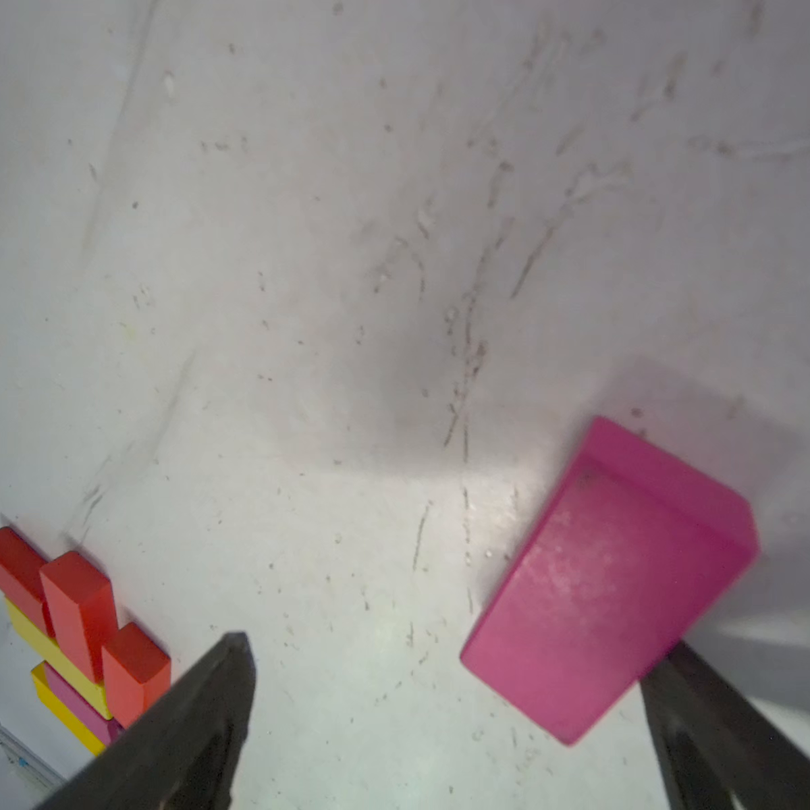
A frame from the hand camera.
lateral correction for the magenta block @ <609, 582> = right
